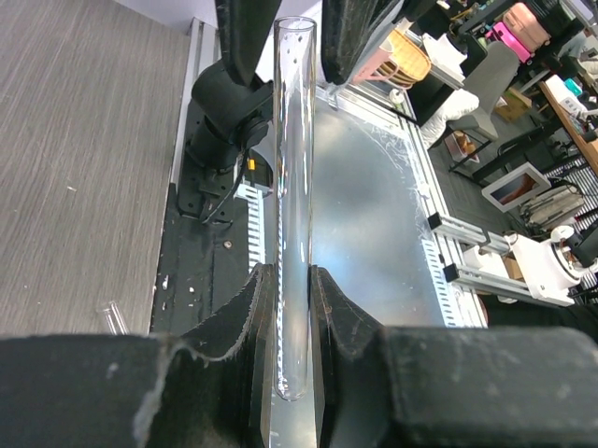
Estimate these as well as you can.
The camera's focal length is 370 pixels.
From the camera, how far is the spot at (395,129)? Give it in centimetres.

87.5

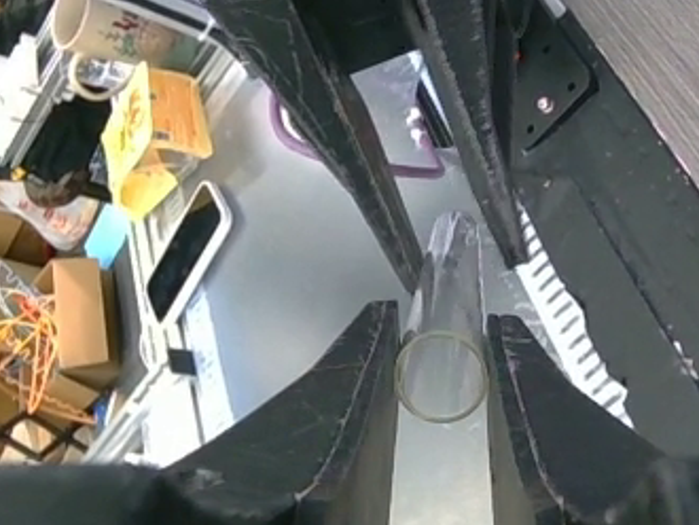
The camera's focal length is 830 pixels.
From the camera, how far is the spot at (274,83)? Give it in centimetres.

20.1

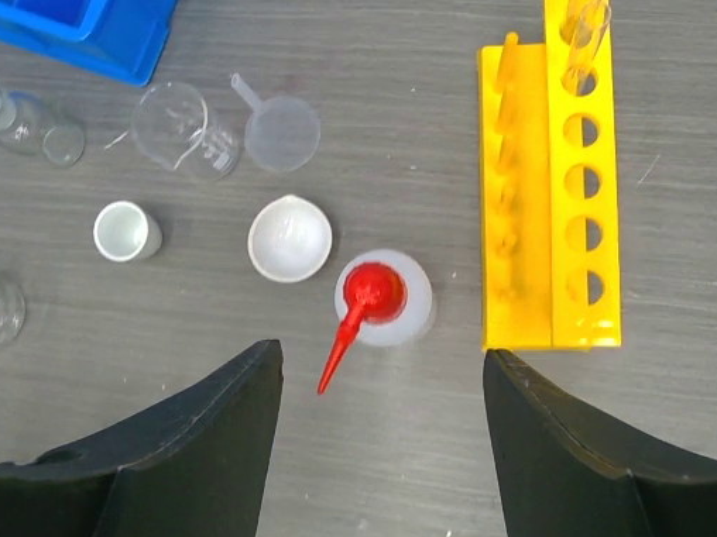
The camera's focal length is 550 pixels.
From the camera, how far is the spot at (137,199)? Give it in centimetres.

47.6

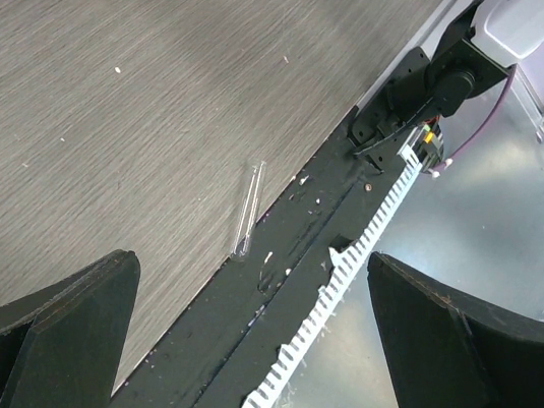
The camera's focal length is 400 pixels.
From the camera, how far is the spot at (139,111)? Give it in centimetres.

35.4

